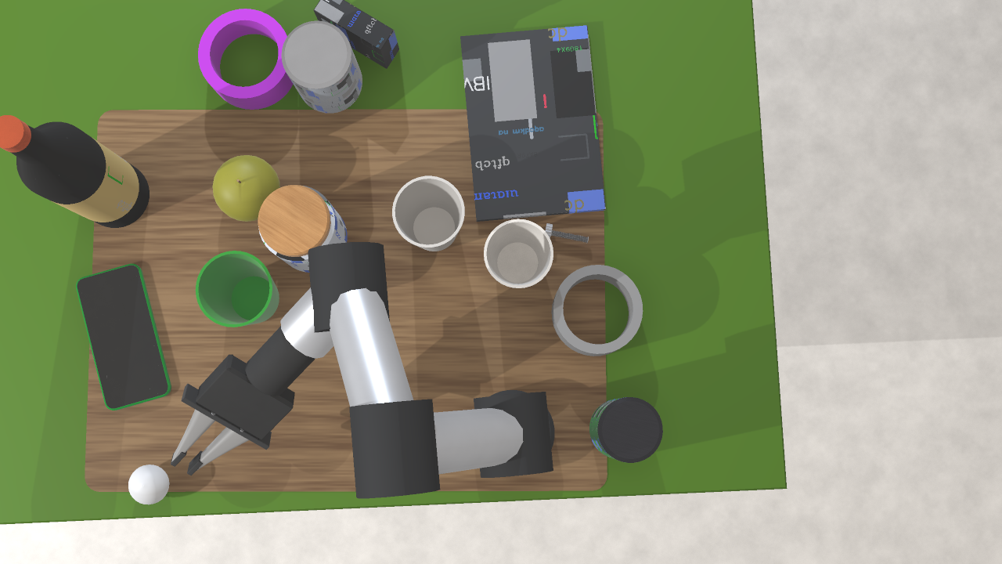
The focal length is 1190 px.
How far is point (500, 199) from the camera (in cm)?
134.1
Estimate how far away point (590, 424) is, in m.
1.303
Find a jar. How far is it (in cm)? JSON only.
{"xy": [299, 224], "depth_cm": 122.1}
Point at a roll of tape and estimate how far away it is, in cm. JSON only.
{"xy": [220, 41], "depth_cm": 134.4}
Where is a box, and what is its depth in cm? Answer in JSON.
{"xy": [360, 30], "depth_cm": 130.2}
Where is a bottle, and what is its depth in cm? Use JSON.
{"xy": [76, 171], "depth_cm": 115.0}
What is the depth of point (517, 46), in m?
1.361
